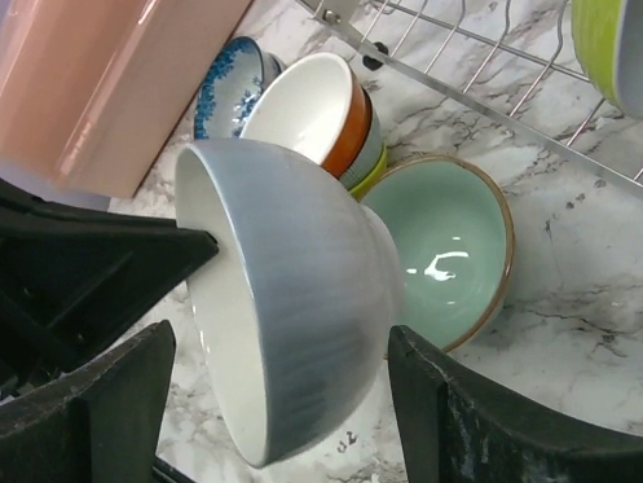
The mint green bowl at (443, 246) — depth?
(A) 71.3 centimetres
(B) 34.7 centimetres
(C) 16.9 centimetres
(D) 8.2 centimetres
(B)
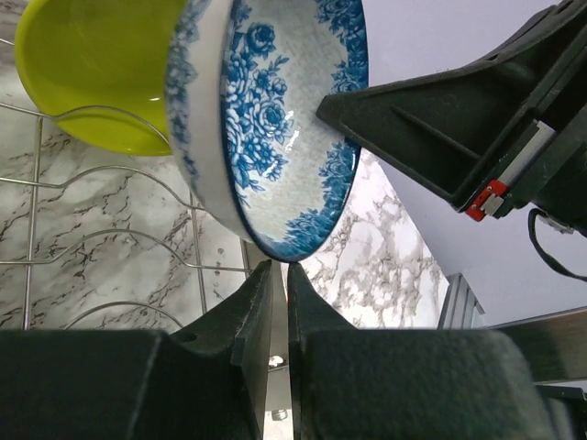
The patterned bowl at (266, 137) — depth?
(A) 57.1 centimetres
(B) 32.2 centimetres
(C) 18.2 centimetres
(C)
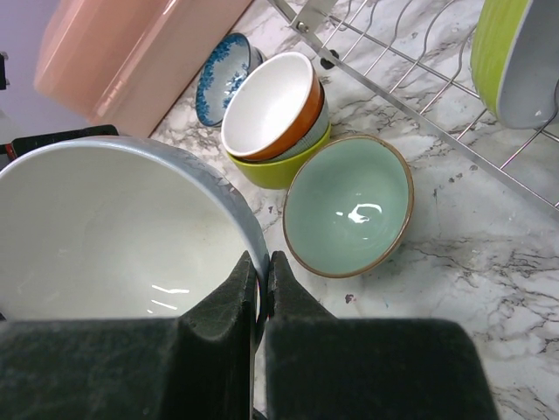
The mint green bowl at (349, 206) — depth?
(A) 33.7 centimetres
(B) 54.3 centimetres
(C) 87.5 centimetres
(A)
